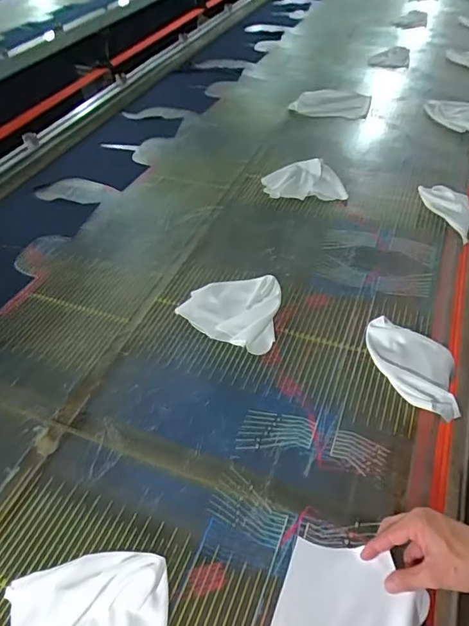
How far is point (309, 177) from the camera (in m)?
1.143
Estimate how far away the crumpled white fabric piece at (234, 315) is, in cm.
85.9
